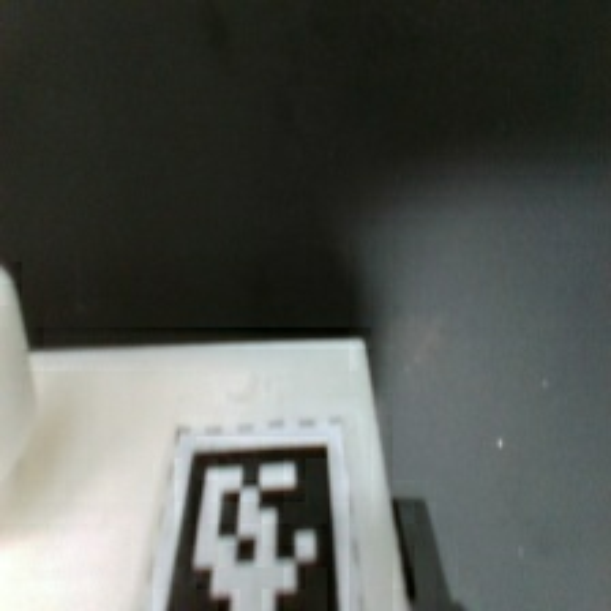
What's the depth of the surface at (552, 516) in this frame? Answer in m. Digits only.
0.110

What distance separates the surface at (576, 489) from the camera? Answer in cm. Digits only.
10.8

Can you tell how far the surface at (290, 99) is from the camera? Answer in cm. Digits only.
8.3

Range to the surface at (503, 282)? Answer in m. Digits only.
0.094

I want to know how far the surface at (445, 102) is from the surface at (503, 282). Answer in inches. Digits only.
1.1

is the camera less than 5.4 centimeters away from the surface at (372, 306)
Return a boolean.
False

